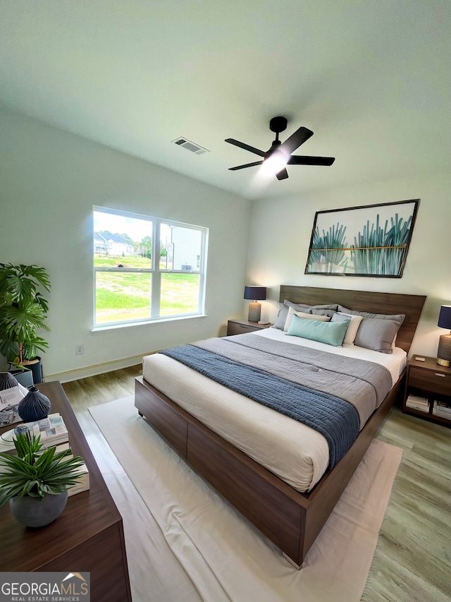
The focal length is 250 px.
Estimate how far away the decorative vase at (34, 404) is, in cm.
134.3
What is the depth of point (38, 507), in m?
0.873
